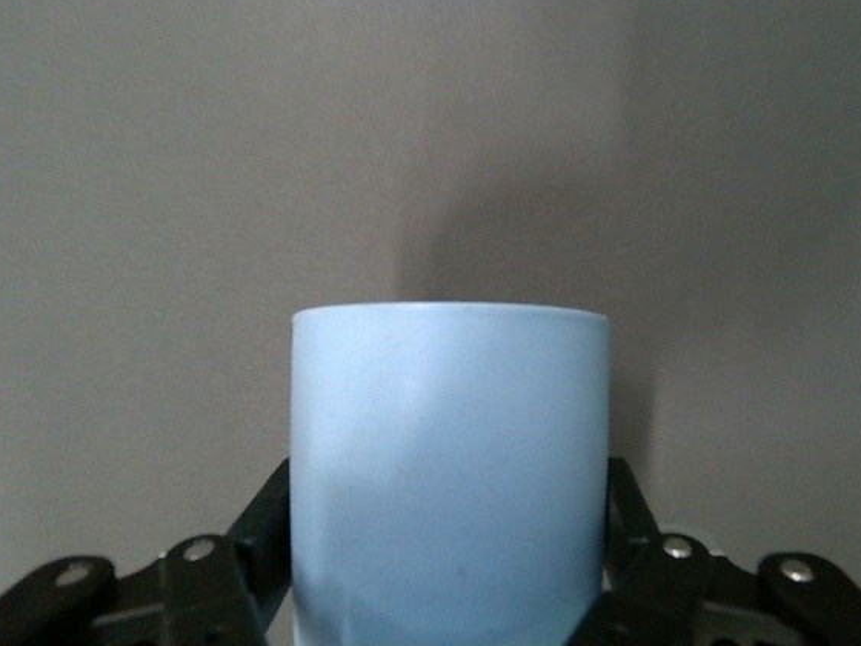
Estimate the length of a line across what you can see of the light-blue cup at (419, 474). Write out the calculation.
True span ≈ 6.2 cm
Edge pixels: (291, 474), (605, 474)
Span in the image = 605 - 291 = 314 px
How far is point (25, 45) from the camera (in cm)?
21.7
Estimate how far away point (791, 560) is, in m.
0.104
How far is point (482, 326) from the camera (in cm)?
10.2
